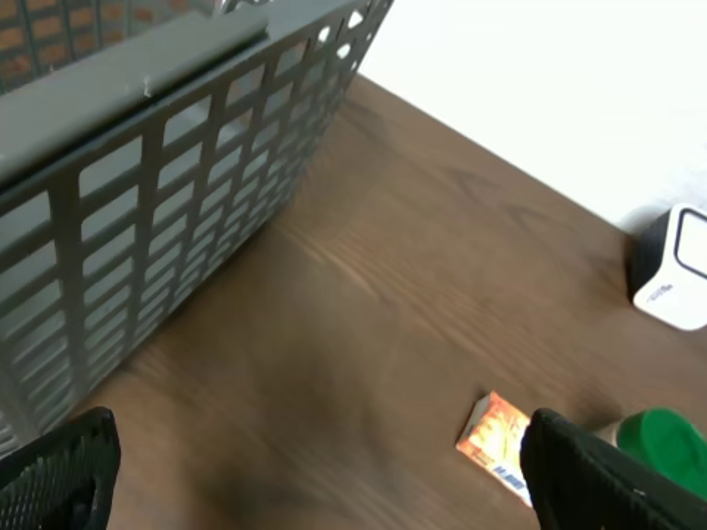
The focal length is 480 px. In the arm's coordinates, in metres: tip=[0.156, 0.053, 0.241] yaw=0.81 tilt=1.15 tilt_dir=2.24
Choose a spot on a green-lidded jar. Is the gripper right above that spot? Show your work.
Green-lidded jar: at (656, 435)
Spot straight below the gripper: below the picture
Error right in the picture ≈ 0.309 m
Error up in the picture ≈ 0.089 m
Picture right, in the arm's axes = (cos(yaw), sin(yaw)) = (cos(0.81), sin(0.81)) = (0.689, 0.724)
Picture up, in the arm's axes = (-sin(yaw), cos(yaw)) = (-0.724, 0.689)
Move = error right × picture right + error up × picture up = 0.309 × (0.689, 0.724) + 0.089 × (-0.724, 0.689) = (0.148, 0.285) m
Target = tip + move = (0.156, 0.053) + (0.148, 0.285) = (0.304, 0.338) m
Distance to move = √(0.148² + 0.285²) = 0.321 m
Lined up (within 0.02 m)? 0.321 ≥ 0.02, so no
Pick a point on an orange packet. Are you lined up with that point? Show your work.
Orange packet: at (492, 436)
Spot straight below the gripper: below the picture
Error right in the picture ≈ 0.210 m
Error up in the picture ≈ 0.095 m
Picture right, in the arm's axes = (cos(yaw), sin(yaw)) = (cos(0.81), sin(0.81)) = (0.689, 0.724)
Picture up, in the arm's axes = (-sin(yaw), cos(yaw)) = (-0.724, 0.689)
Move = error right × picture right + error up × picture up = 0.210 × (0.689, 0.724) + 0.095 × (-0.724, 0.689) = (0.076, 0.217) m
Target = tip + move = (0.156, 0.053) + (0.076, 0.217) = (0.232, 0.270) m
Distance to move = √(0.076² + 0.217²) = 0.230 m
Lined up (within 0.02 m)? 0.230 ≥ 0.02, so no
